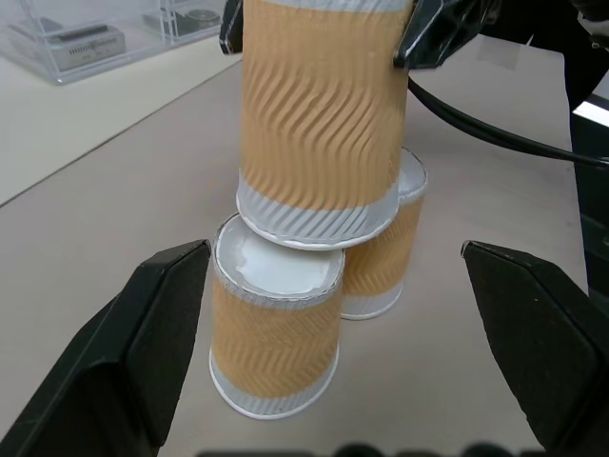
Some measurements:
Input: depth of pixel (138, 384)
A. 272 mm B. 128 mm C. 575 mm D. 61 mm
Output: D
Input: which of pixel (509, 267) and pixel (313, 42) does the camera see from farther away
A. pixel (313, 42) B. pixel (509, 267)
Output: A
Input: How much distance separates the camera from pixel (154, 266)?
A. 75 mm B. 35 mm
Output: A
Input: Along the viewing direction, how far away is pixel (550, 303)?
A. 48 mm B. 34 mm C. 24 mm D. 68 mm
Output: D
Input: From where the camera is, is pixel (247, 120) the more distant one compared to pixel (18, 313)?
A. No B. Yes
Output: A
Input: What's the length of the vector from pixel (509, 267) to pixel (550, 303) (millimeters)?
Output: 14 mm
